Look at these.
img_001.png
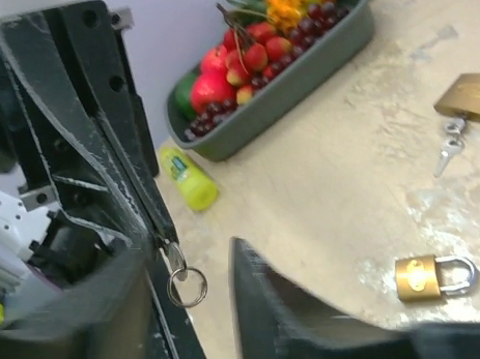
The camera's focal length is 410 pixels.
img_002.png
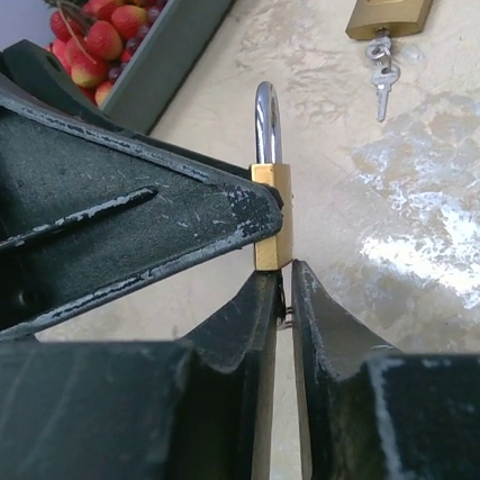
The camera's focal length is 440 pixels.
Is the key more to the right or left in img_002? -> right
